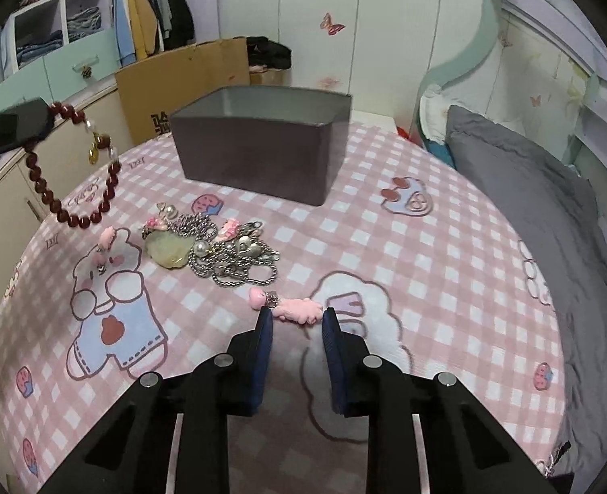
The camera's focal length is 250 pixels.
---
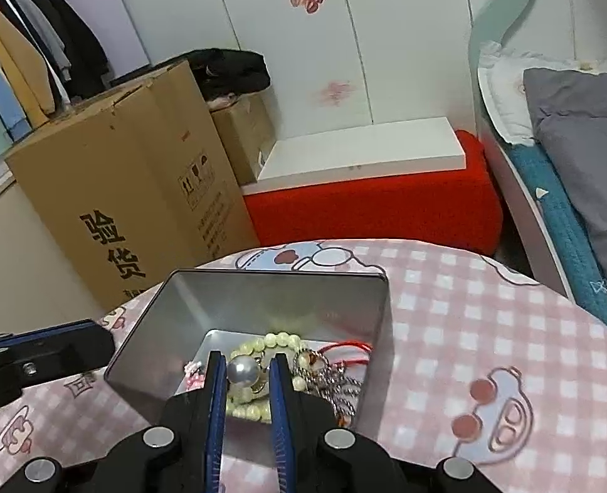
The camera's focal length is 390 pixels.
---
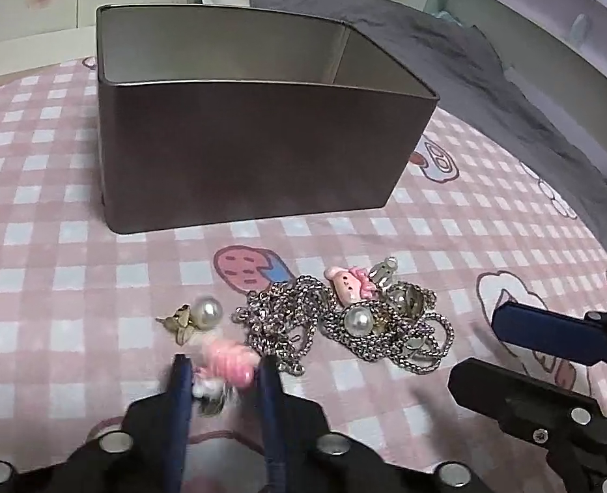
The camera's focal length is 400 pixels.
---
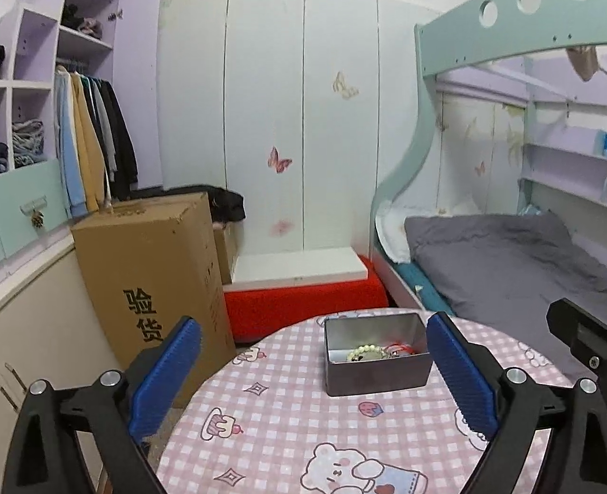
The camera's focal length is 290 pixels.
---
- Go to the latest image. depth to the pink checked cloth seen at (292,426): 311 mm
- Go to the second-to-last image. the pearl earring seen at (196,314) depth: 134 mm
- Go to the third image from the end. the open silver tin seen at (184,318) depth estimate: 257 mm
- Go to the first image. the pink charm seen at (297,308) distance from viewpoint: 130 mm
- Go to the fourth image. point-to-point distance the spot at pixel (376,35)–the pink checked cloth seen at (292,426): 1626 mm
